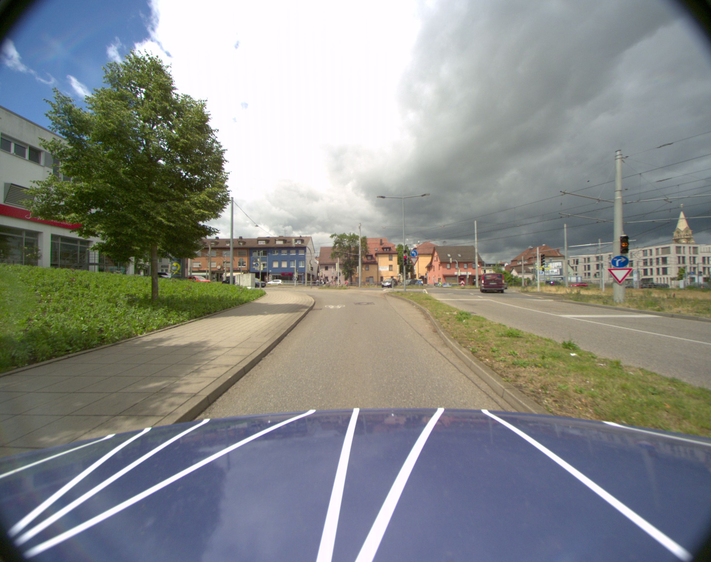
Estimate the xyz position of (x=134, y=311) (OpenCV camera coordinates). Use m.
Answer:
(-6.99, 0.88, 7.85)

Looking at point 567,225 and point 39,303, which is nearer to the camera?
point 39,303

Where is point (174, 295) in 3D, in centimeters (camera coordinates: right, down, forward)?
(-885, 56, 1214)

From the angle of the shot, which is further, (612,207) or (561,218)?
(561,218)

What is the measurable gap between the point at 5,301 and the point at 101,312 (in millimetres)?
4032

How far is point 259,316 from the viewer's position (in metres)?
9.78

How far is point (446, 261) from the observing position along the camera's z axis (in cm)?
6299

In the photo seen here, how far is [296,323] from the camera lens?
8.65 meters

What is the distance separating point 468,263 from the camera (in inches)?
2487

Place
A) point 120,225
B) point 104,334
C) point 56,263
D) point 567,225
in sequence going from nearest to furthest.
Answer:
point 104,334 < point 120,225 < point 56,263 < point 567,225

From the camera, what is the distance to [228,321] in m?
8.98

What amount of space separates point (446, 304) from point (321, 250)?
181ft

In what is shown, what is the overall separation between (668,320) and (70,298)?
69.1ft

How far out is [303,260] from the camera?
208 feet

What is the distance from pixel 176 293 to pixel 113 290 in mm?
2296

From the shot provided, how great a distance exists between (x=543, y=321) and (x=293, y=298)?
47.3 feet

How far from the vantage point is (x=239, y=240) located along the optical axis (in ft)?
209

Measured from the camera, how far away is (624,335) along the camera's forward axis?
6620mm

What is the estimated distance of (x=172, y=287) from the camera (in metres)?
13.9

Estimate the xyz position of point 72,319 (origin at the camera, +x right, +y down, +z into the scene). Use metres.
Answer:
(-7.56, 0.95, 6.65)

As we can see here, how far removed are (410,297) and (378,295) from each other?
4481mm

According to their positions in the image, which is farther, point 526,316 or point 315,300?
point 315,300

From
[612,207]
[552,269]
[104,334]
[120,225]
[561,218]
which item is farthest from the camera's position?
[552,269]
